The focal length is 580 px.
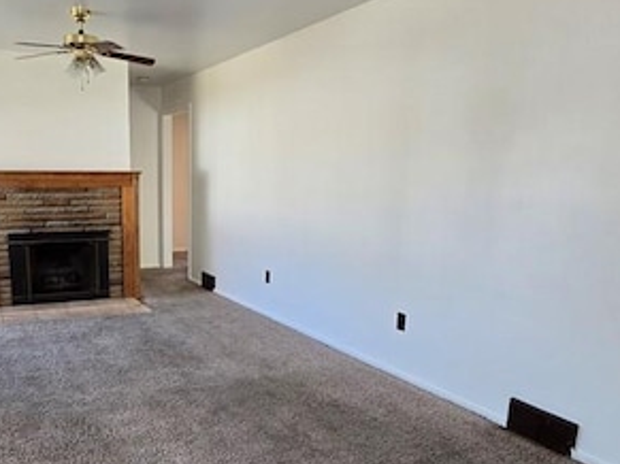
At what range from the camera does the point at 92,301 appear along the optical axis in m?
5.28

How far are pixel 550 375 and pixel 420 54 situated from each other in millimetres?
1890

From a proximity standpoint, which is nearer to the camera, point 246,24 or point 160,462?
point 160,462

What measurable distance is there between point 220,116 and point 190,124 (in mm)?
794

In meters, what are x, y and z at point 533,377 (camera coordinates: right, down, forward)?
(1.05, 0.73, 3.04)

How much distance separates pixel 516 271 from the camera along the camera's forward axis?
3119 mm

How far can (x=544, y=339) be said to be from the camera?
2.99m

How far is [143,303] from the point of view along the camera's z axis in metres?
5.36

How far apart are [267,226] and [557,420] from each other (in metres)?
2.85

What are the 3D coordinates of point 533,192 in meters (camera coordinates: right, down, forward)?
(1.01, -0.16, 3.05)

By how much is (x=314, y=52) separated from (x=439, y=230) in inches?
70.7

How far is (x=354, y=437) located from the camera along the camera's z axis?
287 centimetres

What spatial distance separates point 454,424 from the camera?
10.2 ft

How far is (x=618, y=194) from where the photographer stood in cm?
273

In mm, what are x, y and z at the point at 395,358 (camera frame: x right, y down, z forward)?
(509, 832, 3832)

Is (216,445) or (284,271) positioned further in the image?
(284,271)

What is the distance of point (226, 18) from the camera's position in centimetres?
419

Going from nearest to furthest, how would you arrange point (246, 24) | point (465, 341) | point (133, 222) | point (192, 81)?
point (465, 341)
point (246, 24)
point (133, 222)
point (192, 81)

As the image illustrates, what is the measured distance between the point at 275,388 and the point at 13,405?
1.53 m

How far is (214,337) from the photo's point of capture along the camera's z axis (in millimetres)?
4416

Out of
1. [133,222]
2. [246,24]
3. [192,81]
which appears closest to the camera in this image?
[246,24]

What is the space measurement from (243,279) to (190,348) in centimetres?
154

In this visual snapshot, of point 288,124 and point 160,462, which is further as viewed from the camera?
point 288,124
